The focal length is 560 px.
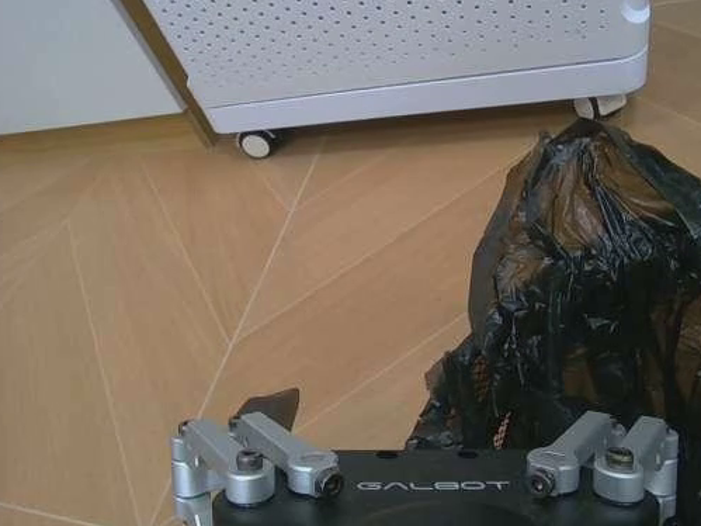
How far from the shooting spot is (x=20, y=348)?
731 millimetres

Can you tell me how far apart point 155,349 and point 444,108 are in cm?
44.0

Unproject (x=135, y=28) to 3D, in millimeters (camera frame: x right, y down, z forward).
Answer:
(-279, -304, 743)

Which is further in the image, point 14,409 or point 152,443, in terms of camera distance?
point 14,409

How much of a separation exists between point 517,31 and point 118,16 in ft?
1.648

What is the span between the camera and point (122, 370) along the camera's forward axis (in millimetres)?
645

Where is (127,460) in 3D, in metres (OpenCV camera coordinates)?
(-0.222, 0.198, 0.561)

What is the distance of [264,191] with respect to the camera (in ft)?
2.543

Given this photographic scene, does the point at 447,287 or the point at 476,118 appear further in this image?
the point at 476,118

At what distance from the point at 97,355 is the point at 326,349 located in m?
0.296

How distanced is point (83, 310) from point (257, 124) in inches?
13.17

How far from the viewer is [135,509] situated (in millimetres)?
522

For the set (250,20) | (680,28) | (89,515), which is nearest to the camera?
(89,515)

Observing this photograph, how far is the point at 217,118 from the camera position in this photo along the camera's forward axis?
0.785 meters

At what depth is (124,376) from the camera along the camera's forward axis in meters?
0.637

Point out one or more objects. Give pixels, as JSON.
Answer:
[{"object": "crumpled black bag", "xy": [638, 308]}]

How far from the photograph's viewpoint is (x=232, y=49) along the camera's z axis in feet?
2.253

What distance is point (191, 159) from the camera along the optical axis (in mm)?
891
